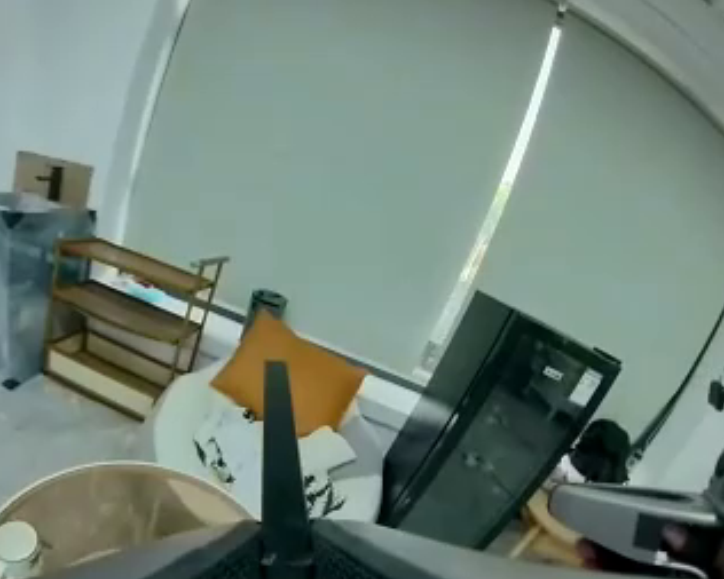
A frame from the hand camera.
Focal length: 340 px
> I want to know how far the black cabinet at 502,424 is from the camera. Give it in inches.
~36.6 in
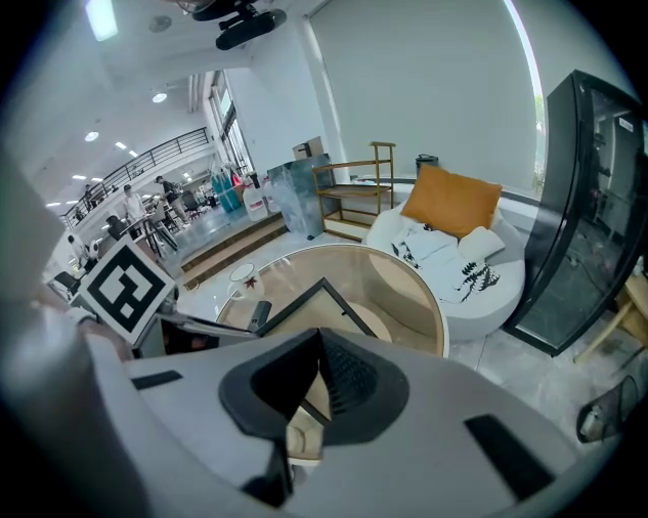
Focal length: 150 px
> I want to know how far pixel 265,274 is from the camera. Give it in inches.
~21.8 in
